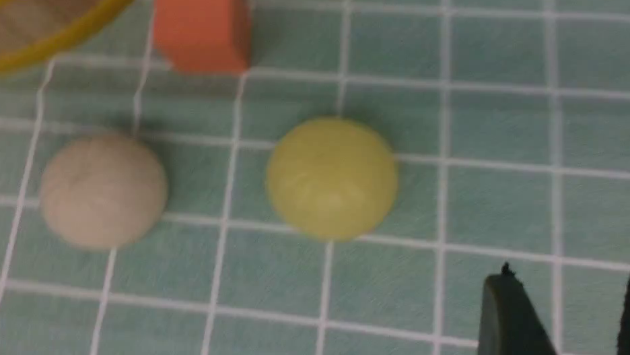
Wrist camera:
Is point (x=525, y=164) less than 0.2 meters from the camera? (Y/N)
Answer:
N
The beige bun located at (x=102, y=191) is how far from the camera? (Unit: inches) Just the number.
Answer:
10.1
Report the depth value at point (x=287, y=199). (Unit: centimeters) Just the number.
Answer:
24.9
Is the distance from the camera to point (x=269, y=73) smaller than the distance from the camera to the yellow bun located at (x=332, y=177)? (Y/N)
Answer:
N
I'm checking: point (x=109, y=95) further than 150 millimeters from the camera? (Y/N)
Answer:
Y
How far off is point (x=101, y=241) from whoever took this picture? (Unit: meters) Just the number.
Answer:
0.266
